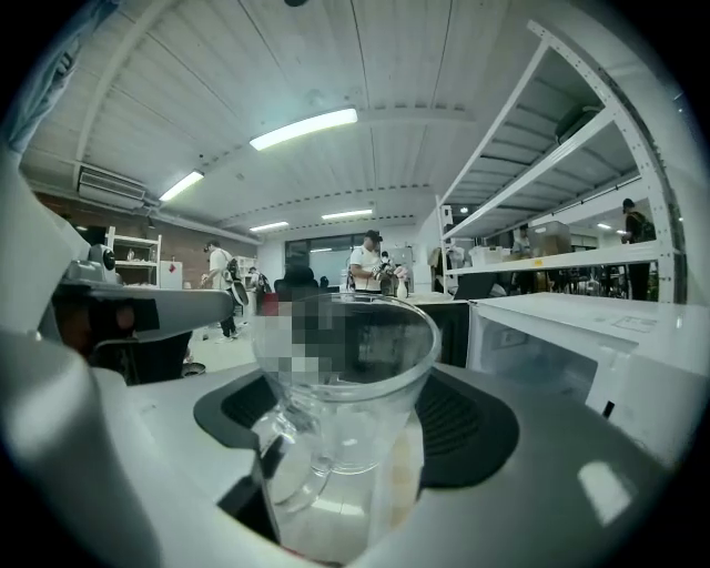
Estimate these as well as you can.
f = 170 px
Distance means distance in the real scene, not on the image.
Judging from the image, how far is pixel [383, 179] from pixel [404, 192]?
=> About 63 cm.
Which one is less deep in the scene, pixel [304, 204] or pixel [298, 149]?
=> Pixel [298, 149].
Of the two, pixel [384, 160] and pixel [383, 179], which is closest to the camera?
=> Pixel [384, 160].
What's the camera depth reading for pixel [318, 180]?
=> About 281 cm.
